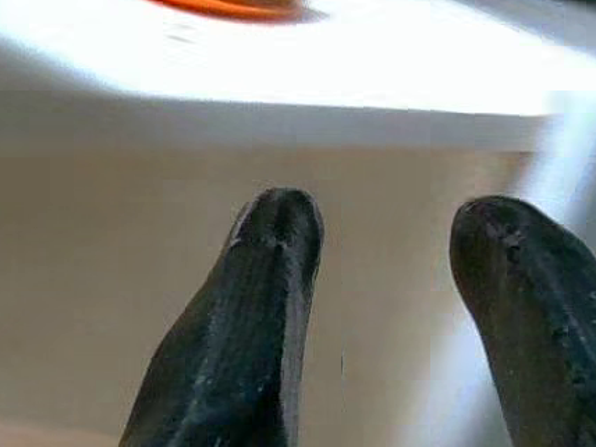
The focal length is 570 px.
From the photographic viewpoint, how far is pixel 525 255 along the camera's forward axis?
0.073 m

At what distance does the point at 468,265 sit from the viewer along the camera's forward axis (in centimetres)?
9.1

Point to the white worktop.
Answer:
(244, 55)

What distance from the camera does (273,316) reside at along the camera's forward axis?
65 millimetres

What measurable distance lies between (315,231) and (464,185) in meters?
0.414

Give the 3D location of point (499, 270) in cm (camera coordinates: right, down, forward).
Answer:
(2.9, 0.7, 7.8)

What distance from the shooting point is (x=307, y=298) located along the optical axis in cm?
8.1

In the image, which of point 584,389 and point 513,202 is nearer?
point 584,389

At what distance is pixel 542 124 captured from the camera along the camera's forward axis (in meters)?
0.454

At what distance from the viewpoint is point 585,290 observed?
65 millimetres

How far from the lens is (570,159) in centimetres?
44.8

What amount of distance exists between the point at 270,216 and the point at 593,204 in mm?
450

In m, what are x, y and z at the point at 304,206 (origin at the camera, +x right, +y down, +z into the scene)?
(0.001, -0.003, 0.088)

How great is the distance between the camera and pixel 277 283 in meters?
0.069
